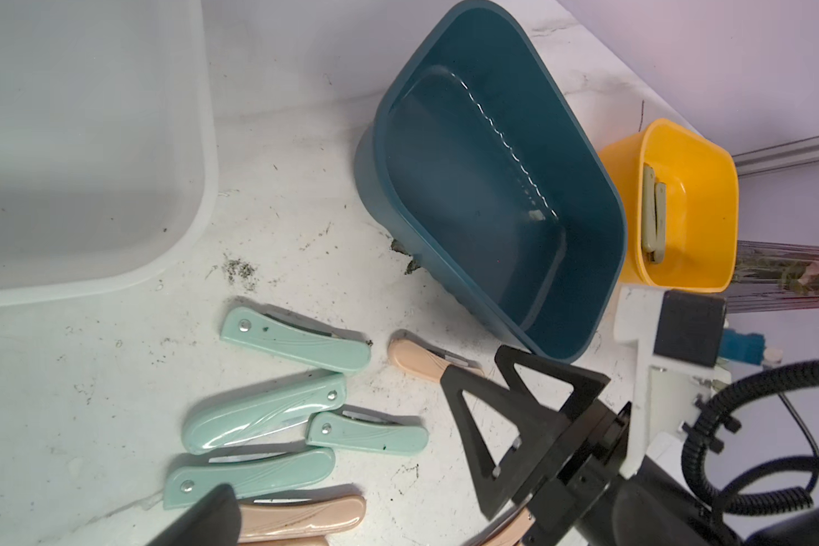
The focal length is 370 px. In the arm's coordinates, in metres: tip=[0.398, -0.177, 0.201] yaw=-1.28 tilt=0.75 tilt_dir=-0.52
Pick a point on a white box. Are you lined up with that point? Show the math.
White box: pixel (52, 139)
Going straight down, the gripper lands at: (279, 384)
Error right in the image ≈ -0.106 m
Error up in the image ≈ 0.125 m
Image right, in the arm's axes = (cos(yaw), sin(yaw)) = (cos(-1.28), sin(-1.28)) = (0.287, -0.958)
Image up, in the arm's axes = (-sin(yaw), cos(yaw)) = (0.958, 0.287)
Move = error right × image right + error up × image up = -0.106 × (0.287, -0.958) + 0.125 × (0.958, 0.287) = (0.089, 0.137) m
New position = tip + move = (0.398, -0.177) + (0.089, 0.137) = (0.487, -0.040) m
Length of the move = √(0.089² + 0.137²) = 0.163 m
Lined up (within 0.02 m)? 0.163 ≥ 0.02, so no
